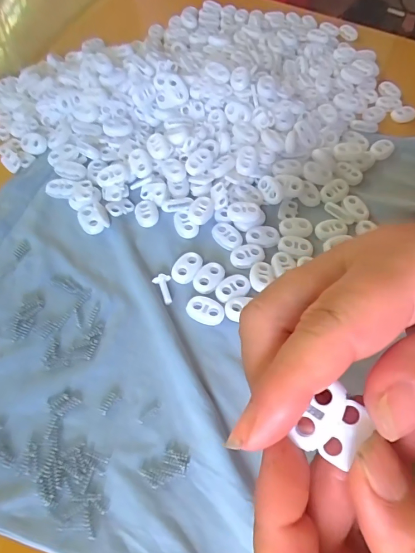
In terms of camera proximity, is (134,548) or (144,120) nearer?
(134,548)

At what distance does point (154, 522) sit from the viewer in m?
0.172

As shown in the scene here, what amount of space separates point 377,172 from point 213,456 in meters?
0.237

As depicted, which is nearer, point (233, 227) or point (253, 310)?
point (253, 310)

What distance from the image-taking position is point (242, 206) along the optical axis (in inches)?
10.17

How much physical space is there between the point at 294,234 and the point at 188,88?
0.146 m

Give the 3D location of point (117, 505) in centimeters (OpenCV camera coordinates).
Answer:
(-4.1, 10.4, 17.6)

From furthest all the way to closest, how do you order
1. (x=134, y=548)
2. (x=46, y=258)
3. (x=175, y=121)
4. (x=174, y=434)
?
1. (x=175, y=121)
2. (x=46, y=258)
3. (x=174, y=434)
4. (x=134, y=548)

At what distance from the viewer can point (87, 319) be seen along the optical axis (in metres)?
0.222

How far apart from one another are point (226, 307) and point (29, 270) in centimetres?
12.2

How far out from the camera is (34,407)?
19.6 cm

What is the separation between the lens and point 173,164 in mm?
273

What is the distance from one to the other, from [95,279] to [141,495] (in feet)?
0.396

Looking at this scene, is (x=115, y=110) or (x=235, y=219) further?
(x=115, y=110)

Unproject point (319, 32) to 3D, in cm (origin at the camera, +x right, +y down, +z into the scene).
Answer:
(11.2, -24.4, 39.0)

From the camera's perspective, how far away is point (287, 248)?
0.250 m

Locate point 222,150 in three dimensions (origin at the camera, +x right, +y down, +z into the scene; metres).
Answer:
(0.011, -0.092, 0.284)

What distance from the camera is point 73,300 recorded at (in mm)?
229

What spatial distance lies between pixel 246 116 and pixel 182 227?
106 millimetres

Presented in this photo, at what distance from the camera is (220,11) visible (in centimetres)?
41.3

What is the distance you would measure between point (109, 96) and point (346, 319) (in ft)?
0.888

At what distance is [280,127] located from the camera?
0.294 metres

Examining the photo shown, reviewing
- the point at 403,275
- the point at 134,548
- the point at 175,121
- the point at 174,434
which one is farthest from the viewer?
the point at 175,121
